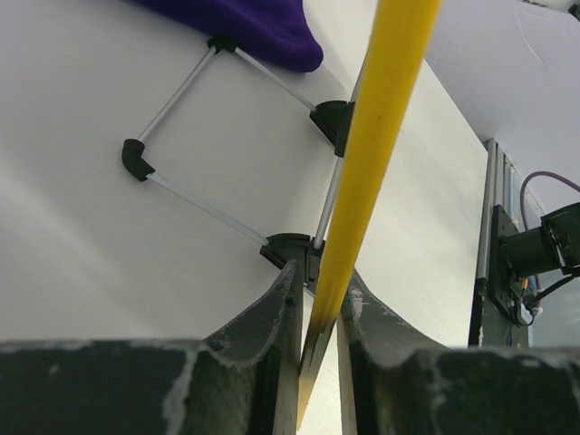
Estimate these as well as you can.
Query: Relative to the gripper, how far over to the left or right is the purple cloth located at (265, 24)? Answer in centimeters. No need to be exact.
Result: left by 5
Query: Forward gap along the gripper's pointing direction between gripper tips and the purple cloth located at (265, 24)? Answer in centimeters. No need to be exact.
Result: 27
